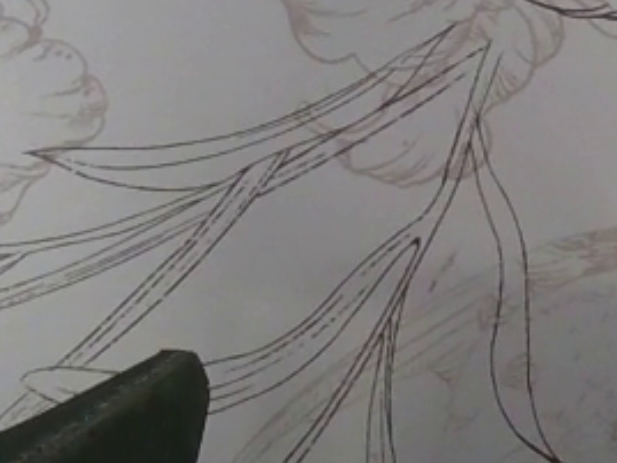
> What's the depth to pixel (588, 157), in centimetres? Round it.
16 cm.
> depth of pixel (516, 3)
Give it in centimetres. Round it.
17 cm.
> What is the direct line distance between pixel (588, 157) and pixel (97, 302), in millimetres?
98 mm.
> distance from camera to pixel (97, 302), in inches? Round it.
7 in.
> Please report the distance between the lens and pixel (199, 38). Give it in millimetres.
190 mm.
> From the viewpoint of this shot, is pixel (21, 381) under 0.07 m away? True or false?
False.
